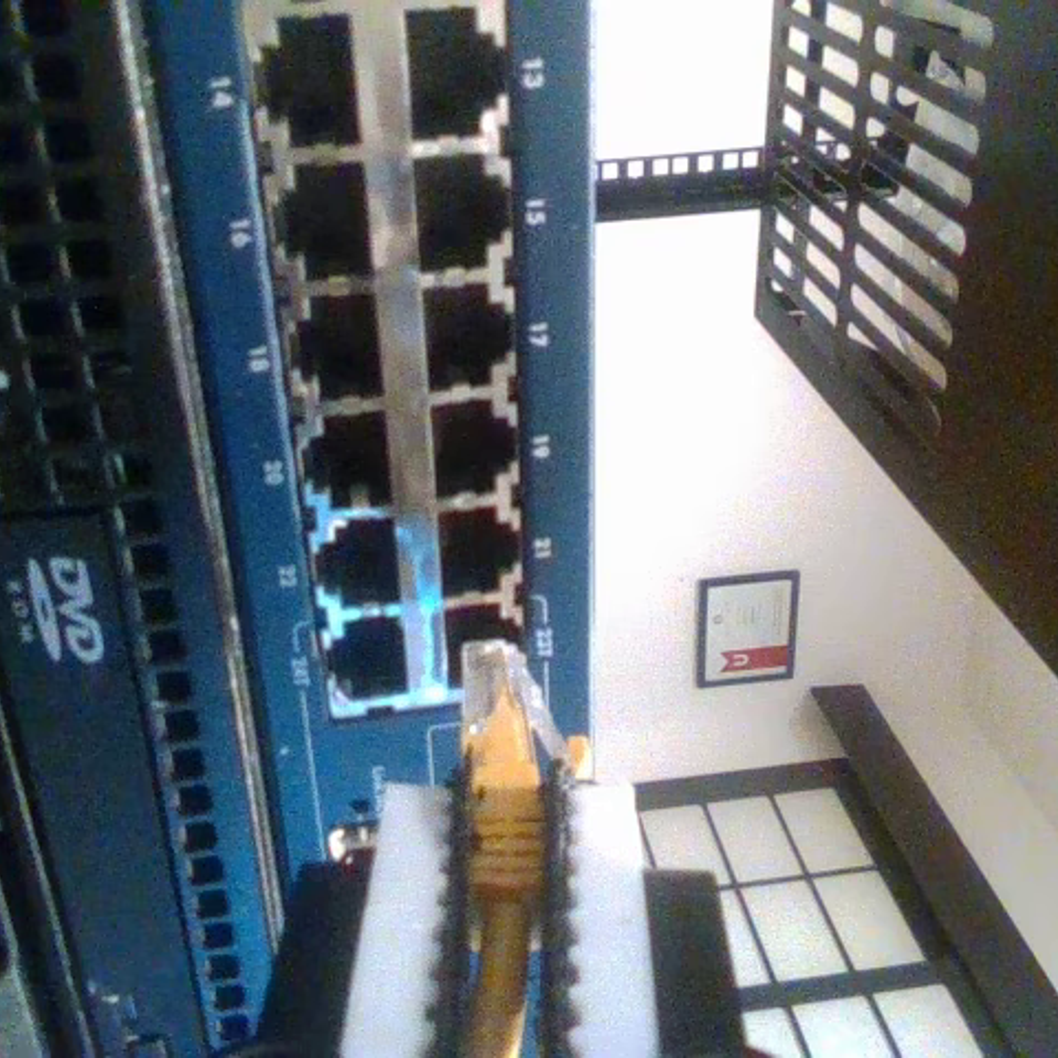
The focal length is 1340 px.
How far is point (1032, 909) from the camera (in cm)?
417.6
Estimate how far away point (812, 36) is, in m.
0.499
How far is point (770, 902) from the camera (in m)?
4.367
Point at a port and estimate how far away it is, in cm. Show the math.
Pixel: (468, 329)
Opposite edges: (466, 287), (473, 384)
Size in the image = sqrt((473 - 466)^2 + (384 - 287)^2) = 97 px
True size ≈ 1.1 cm
Distance from the camera = focal length * true size / size in the image = 1340 * 1.1 / 97 = 15.2 cm
